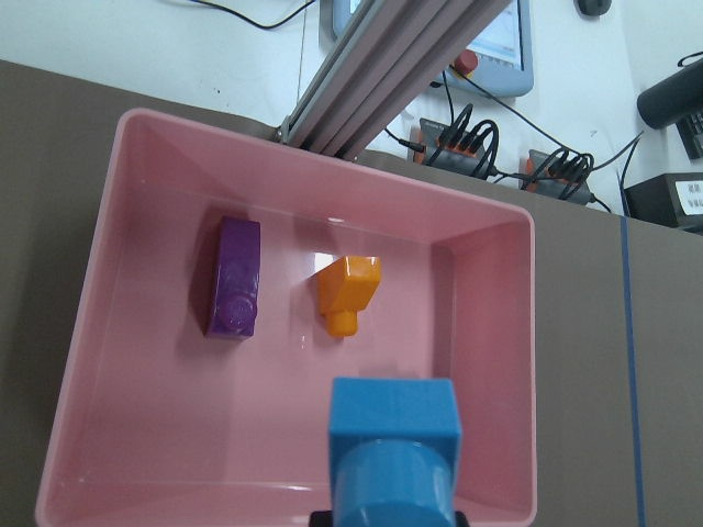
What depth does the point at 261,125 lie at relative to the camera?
450 mm

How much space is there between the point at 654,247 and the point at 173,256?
57.1cm

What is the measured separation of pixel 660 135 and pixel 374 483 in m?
0.941

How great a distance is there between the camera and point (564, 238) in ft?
1.900

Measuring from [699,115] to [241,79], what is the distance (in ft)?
2.566

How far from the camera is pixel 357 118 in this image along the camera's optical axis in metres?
0.346

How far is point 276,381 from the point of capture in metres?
0.413

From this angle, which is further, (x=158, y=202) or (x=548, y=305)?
(x=548, y=305)

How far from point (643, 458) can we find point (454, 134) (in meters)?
0.429

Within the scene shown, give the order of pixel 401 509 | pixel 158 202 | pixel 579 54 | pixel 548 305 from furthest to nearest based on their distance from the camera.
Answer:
1. pixel 579 54
2. pixel 548 305
3. pixel 158 202
4. pixel 401 509

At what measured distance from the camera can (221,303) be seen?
371mm

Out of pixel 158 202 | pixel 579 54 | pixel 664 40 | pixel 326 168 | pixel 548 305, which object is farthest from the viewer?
pixel 664 40

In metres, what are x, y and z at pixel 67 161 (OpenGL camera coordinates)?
(-0.219, 0.080, -0.392)

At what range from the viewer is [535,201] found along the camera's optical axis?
57.3 cm

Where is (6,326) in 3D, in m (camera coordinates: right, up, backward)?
(-0.238, -0.041, -0.350)

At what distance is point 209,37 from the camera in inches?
22.87

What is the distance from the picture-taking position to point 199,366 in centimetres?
39.3

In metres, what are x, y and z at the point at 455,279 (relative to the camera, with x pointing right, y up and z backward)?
(0.101, -0.013, -0.498)

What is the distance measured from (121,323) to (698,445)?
2.084 feet

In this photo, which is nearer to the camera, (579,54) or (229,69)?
(229,69)

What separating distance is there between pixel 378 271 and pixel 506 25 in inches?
20.50

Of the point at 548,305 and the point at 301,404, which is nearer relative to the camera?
the point at 301,404

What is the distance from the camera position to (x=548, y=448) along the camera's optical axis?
19.92 inches
